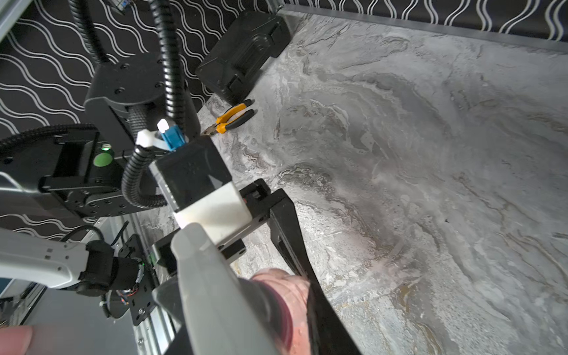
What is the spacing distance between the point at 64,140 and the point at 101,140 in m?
0.03

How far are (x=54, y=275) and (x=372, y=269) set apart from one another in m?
0.49

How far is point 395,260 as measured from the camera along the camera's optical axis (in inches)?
12.43

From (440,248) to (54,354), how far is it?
0.88m

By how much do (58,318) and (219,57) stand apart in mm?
806

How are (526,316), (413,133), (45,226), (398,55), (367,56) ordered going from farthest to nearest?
(45,226)
(367,56)
(398,55)
(413,133)
(526,316)

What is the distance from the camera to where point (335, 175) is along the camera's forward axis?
39.6cm

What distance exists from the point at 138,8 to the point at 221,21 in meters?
0.22

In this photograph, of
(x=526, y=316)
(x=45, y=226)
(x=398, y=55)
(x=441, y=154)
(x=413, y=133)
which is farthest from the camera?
(x=45, y=226)

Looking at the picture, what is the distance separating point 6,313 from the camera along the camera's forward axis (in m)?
0.69

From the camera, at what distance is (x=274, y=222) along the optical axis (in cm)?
17.8

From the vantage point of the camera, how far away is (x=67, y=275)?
0.34m

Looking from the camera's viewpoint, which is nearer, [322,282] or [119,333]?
[322,282]

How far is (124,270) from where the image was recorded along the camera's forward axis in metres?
0.44

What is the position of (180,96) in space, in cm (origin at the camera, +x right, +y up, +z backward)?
(-5.8, 4.2, -11.8)

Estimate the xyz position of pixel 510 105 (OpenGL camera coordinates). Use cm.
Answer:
(30.7, 9.3, -33.0)

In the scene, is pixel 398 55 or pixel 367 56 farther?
pixel 367 56

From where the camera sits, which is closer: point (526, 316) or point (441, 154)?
point (526, 316)

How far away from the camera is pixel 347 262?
0.34 meters

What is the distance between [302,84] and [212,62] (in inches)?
10.79

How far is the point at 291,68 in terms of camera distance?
1.779 feet

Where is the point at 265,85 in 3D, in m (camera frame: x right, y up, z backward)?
(-0.050, 0.220, -0.561)

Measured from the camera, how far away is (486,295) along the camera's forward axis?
0.27 m
